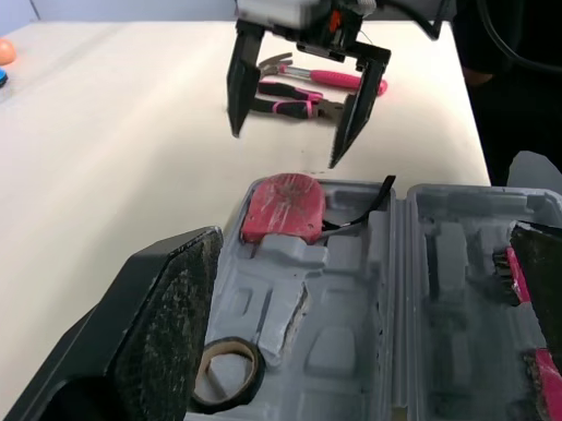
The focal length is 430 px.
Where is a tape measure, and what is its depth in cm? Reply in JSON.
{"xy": [284, 206], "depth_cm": 31.1}
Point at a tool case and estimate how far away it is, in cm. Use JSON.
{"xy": [458, 293], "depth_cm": 25.4}
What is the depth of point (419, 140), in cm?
40.9
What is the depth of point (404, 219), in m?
0.298
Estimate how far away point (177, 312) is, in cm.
7.3
